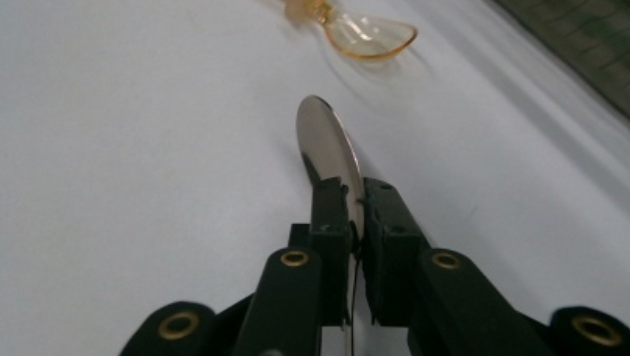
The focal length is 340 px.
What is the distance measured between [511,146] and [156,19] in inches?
6.44

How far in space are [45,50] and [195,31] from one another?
0.216 feet

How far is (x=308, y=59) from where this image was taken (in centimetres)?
14.6

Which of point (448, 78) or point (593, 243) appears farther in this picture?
point (448, 78)

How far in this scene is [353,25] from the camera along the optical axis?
0.500 ft

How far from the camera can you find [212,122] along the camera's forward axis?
13.4 cm

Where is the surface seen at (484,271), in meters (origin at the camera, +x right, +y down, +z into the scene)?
(0.056, 0.031, 0.110)

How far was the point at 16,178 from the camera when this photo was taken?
0.125 meters

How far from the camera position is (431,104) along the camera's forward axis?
137mm

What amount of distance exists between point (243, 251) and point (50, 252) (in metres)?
0.065

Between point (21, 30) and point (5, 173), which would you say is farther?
point (21, 30)

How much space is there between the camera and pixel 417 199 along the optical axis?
12.0 centimetres

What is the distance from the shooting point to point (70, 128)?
13.3 centimetres

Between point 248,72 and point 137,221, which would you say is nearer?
point 137,221

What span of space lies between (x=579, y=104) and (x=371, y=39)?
90 mm

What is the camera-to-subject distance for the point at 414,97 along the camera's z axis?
13.8cm

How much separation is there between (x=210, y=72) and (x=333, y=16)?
6.0cm

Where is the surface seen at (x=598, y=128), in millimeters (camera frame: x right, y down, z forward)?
(112, -20, 132)

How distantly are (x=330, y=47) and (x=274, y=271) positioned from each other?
0.114 metres

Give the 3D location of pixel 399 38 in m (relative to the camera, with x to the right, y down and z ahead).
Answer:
(0.037, -0.062, 0.150)

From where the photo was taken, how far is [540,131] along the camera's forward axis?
0.132 metres
